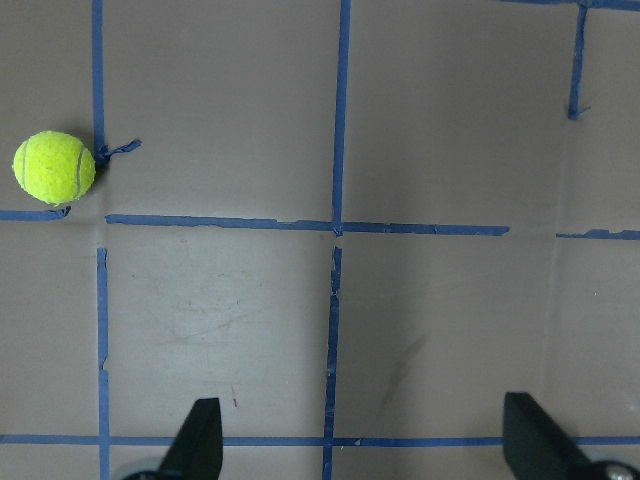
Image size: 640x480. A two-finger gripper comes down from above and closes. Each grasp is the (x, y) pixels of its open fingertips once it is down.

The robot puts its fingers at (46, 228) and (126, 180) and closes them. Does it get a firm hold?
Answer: No

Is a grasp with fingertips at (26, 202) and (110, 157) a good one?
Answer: Yes

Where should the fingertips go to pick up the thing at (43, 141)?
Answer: [[60, 120], [60, 213]]

